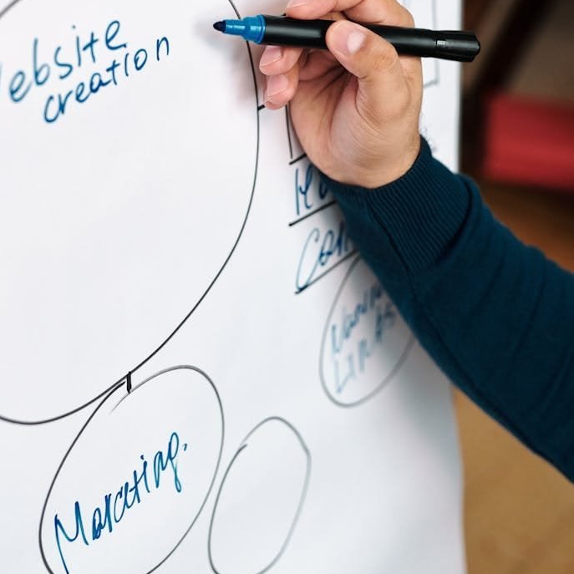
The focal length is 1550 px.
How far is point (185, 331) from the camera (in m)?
0.74
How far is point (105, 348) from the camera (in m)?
0.70
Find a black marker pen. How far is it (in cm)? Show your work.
Location: (319, 27)
Opposite edges: (213, 26), (480, 46)
Span in the image = sqrt((480 - 213)**2 + (46 - 26)**2) = 268 px
Real span ~ 13.3 cm
Distance from the camera = focal length * real span / span in the image = 1550 * 13.3 / 268 = 76.9 cm
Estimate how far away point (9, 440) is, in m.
0.67
